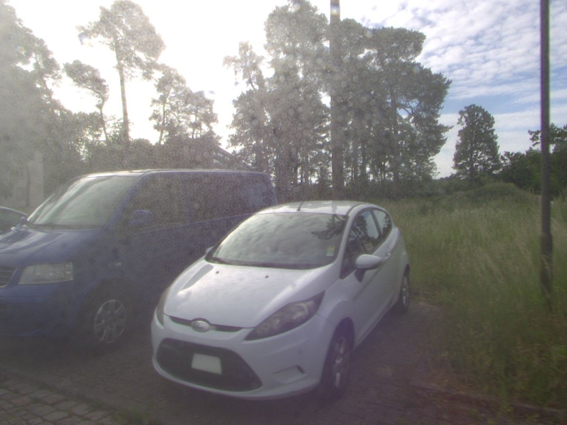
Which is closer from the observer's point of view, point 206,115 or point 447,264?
point 447,264

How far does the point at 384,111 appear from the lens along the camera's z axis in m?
45.1

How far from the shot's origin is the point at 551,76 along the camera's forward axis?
431 cm

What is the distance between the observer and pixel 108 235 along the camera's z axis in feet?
14.4

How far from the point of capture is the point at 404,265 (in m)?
5.41

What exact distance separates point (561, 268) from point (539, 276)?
518 millimetres

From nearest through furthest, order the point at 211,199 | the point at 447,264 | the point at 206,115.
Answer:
the point at 211,199
the point at 447,264
the point at 206,115

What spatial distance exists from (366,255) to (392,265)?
3.16ft

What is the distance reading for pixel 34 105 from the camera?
27.7 metres

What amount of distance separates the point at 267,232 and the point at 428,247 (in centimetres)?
535

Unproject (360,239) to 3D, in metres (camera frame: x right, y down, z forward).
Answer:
(0.87, 0.29, 4.94)

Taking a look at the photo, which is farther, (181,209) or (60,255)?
(181,209)

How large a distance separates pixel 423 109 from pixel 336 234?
147 ft

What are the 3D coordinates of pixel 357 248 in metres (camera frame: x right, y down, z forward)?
(0.79, 0.38, 4.74)

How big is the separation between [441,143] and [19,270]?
44.6 m

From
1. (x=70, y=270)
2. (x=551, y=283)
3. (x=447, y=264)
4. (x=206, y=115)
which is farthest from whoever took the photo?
(x=206, y=115)

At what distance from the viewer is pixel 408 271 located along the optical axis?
18.9 feet

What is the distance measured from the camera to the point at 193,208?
5.65 m

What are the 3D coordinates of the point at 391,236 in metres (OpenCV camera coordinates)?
(1.29, 0.27, 5.26)

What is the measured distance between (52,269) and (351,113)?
49659 mm

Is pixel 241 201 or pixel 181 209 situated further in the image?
pixel 241 201

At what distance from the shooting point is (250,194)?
22.4ft

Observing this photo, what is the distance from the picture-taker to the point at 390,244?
5004mm
